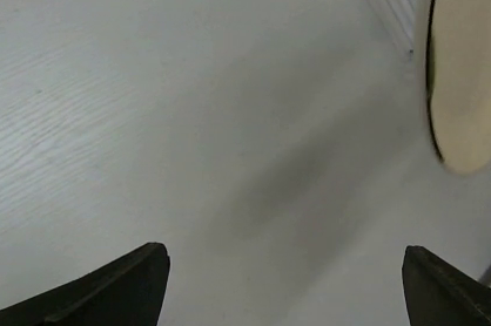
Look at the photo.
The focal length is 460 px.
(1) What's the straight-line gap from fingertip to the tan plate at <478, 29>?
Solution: I'd put it at 7.1 inches.
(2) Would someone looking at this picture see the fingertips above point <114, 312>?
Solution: Yes.
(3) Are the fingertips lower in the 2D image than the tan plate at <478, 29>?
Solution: Yes.
